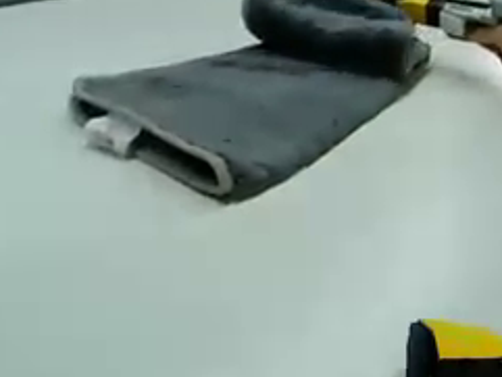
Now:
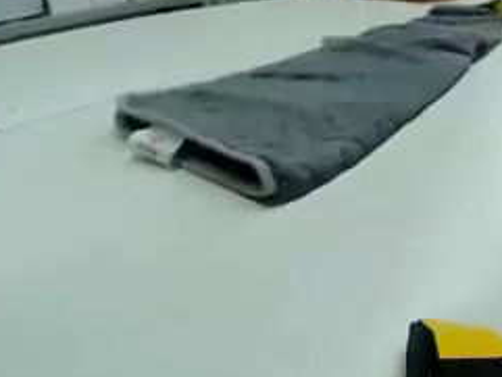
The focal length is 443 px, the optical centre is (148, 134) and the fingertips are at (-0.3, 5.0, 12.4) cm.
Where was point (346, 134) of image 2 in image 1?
[303, 133]
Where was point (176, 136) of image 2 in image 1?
[132, 125]
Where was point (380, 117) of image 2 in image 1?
[337, 117]
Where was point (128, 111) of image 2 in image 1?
[83, 97]
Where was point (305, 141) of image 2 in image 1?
[262, 138]
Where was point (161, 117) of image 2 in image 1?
[117, 105]
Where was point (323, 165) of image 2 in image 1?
[280, 164]
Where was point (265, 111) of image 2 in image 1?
[223, 103]
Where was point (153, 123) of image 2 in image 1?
[109, 111]
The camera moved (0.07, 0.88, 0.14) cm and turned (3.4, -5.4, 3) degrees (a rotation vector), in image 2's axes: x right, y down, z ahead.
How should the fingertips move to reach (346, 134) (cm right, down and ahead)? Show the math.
Match in image 1: (303, 133)
Lens distortion: large, but it mostly cancels out here
Corrected for the turn = (303, 133) rotated by (-3.4, 5.4, -3) degrees = (352, 150)
Disparity in y = 150 − 134 = 16 px
Pixels from centre = 150 − 134 = 16 px
Depth = (focal length × move down − pixels from centre × move ahead) ÷ disparity = (443 × 0.88 − 16 × 0.14) ÷ 16 = (389.84 − 2.24) ÷ 16 = 387.6 ÷ 16 = 24.2 cm
Right of the camera ≈ 11.7 cm
Down from the camera ≈ 0.0 cm
Offset = (right, down, depth) − fingertips = (11.7, 0.0, 24.2) − (-0.3, 5.0, 12.4) = (12.0, -5.0, 11.8) cm
Is that point where the fingertips would close? no
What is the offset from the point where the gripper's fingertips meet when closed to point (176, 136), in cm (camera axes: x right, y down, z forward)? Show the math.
Match in image 1: (132, 125)
Lens distortion: small
Corrected for the turn = (132, 125) rotated by (-3.4, 5.4, -3) degrees = (174, 151)
Disparity in y = 151 − 136 = 15 px
Pixels from centre = 151 − 134 = 17 px
Depth = (focal length × move down − pixels from centre × move ahead) ÷ disparity = (443 × 0.88 − 17 × 0.14) ÷ 15 = (389.84 − 2.38) ÷ 15 = 387.46 ÷ 15 = 25.8 cm
Right of the camera = (x − centre x) × depth ÷ focal length = (176 − 148) × 25.8 ÷ 443 = 1.6 cm
Down from the camera = (y − centre y) × depth ÷ focal length = (136 − 134) × 25.8 ÷ 443 = 0.1 cm
Offset = (right, down, depth) − fingertips = (1.6, 0.1, 25.8) − (-0.3, 5.0, 12.4) = (1.9, -4.9, 13.4) cm
Is that point where the fingertips would close? no
